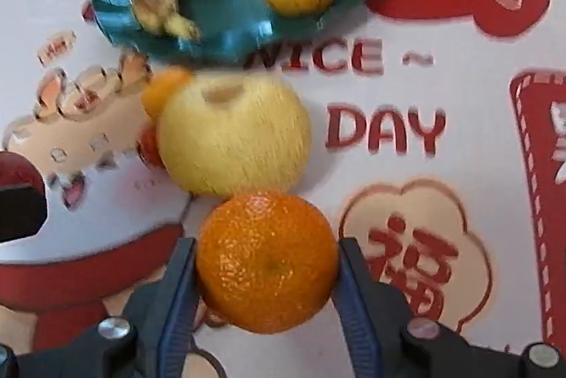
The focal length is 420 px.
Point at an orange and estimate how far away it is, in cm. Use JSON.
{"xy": [267, 261], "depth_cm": 9.7}
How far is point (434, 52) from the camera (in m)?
0.259
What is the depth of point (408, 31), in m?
0.273
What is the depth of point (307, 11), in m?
0.273
